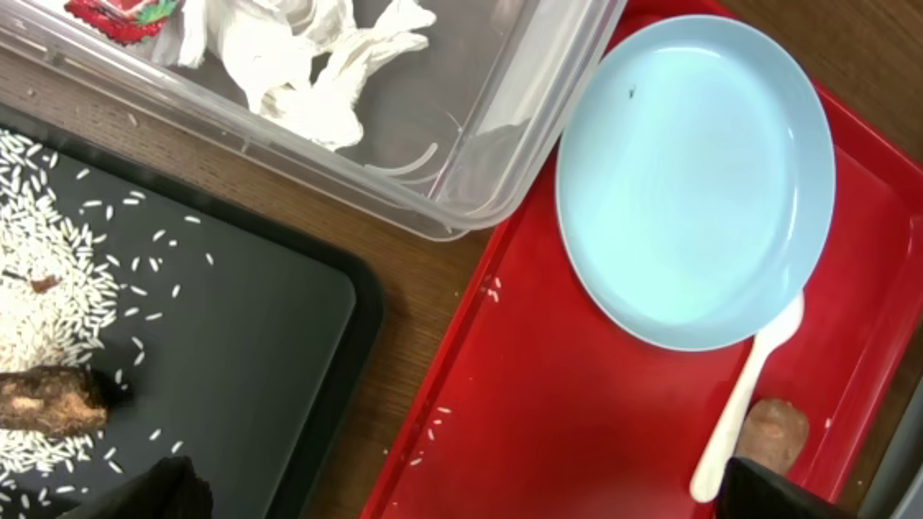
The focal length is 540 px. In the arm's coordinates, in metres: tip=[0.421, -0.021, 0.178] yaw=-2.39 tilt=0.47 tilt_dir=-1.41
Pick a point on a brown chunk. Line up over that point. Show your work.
Brown chunk: at (45, 399)
Where the gripper would land: (364, 336)
Gap right in the picture ≈ -0.134 m
Gap up in the picture ≈ -0.019 m
Picture right, in the arm's axes = (cos(yaw), sin(yaw)) = (cos(-2.39), sin(-2.39)) = (-0.731, -0.683)
Picture up, in the arm's axes = (-sin(yaw), cos(yaw)) = (0.683, -0.731)
Move = gap right · picture right + gap up · picture up = -0.134 · (-0.731, -0.683) + (-0.019) · (0.683, -0.731) = (0.085, 0.105) m
Target = tip + move = (0.421, -0.021) + (0.085, 0.105) = (0.506, 0.084) m
Length of the move = √(0.085² + 0.105²) = 0.135 m
Already lined up (within 0.02 m)? 0.135 ≥ 0.02, so no
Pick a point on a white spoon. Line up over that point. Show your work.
White spoon: at (771, 337)
Where the gripper would land: (364, 336)
Gap right in the picture ≈ 0.256 m
Gap up in the picture ≈ -0.009 m
Picture right, in the arm's axes = (cos(yaw), sin(yaw)) = (cos(-2.39), sin(-2.39)) = (-0.731, -0.683)
Picture up, in the arm's axes = (-sin(yaw), cos(yaw)) = (0.683, -0.731)
Move = gap right · picture right + gap up · picture up = 0.256 · (-0.731, -0.683) + (-0.009) · (0.683, -0.731) = (-0.193, -0.168) m
Target = tip + move = (0.421, -0.021) + (-0.193, -0.168) = (0.228, -0.189) m
Length of the move = √((-0.193)² + (-0.168)²) = 0.256 m
Already lined up (within 0.02 m)? 0.256 ≥ 0.02, so no
